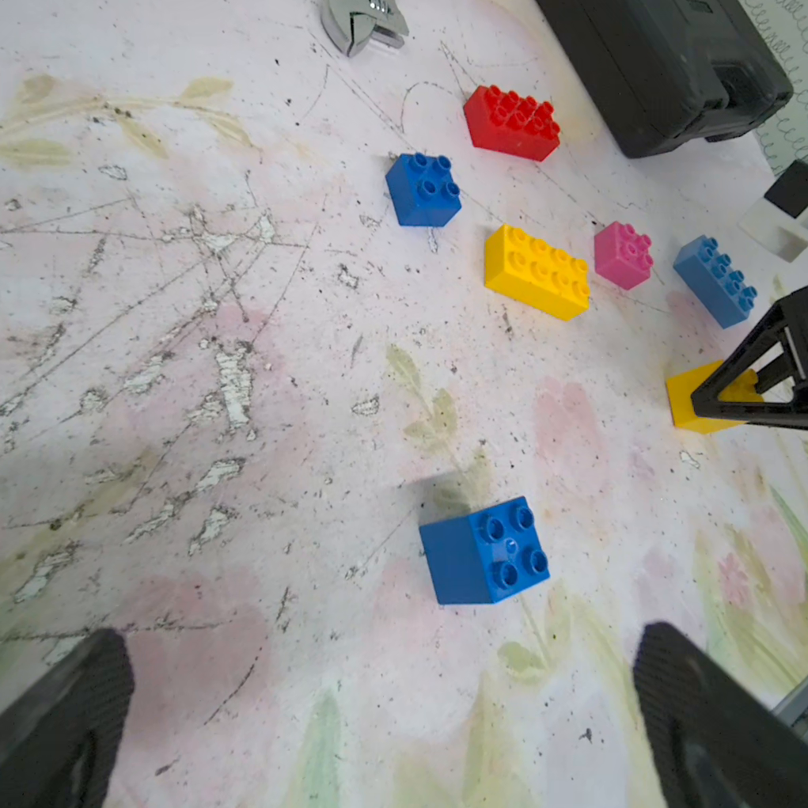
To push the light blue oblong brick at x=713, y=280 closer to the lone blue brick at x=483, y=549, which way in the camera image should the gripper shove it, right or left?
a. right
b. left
b
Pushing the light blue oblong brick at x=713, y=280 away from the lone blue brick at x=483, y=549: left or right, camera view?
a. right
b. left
a
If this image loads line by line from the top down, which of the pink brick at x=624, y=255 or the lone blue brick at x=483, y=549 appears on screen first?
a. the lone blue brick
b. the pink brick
b
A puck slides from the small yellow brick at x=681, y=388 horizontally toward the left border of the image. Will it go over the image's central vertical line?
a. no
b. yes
b
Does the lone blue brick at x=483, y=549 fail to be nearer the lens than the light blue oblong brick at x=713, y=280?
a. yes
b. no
b
